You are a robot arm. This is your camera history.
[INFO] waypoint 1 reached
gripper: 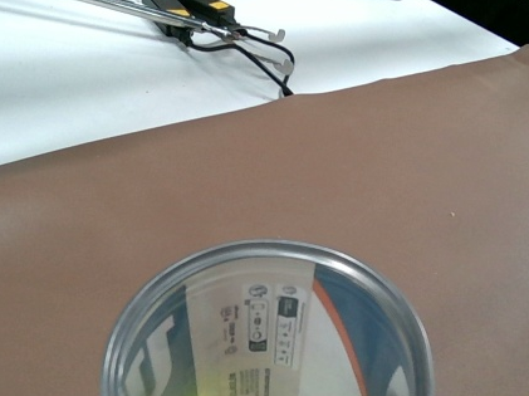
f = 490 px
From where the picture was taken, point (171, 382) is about 146 mm away.
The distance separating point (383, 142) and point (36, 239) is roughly 406 mm.
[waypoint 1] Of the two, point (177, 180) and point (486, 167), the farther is point (486, 167).
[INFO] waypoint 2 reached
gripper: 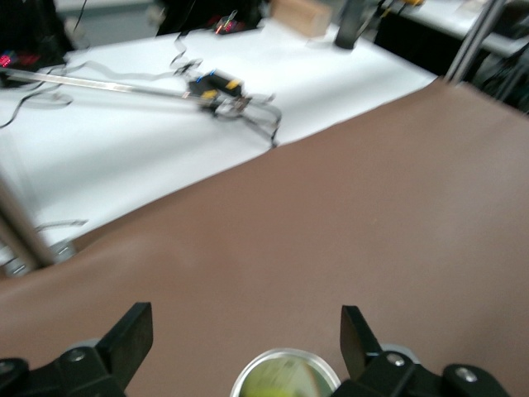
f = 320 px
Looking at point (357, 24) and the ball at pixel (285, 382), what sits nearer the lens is the ball at pixel (285, 382).
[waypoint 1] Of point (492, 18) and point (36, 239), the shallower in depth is point (36, 239).
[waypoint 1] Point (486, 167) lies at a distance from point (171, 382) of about 569 mm.
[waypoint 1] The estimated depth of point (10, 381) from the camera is 301 mm.
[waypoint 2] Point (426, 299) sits 493 mm from the camera.
